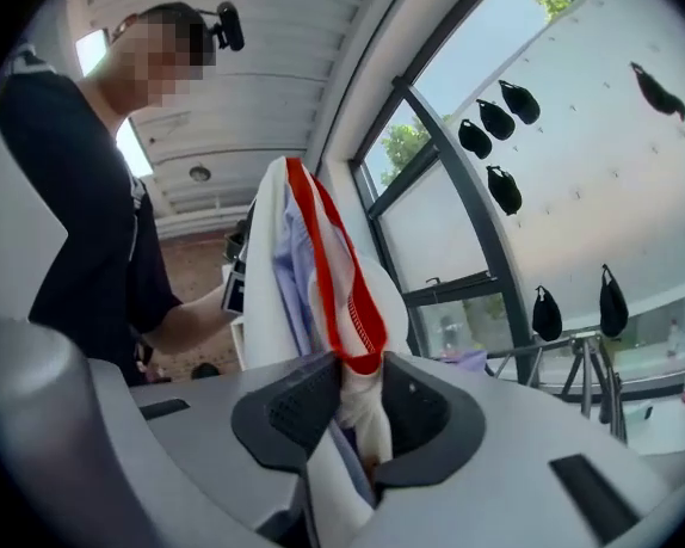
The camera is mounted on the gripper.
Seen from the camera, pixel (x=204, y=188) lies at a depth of 183.1 cm.
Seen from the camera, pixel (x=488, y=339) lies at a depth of 83.1 cm.
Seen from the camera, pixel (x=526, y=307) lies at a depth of 59.3 cm.
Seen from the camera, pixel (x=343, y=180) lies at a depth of 165.7 cm.
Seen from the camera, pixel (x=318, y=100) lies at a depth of 124.2 cm.
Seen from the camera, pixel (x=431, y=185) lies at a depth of 98.3 cm.
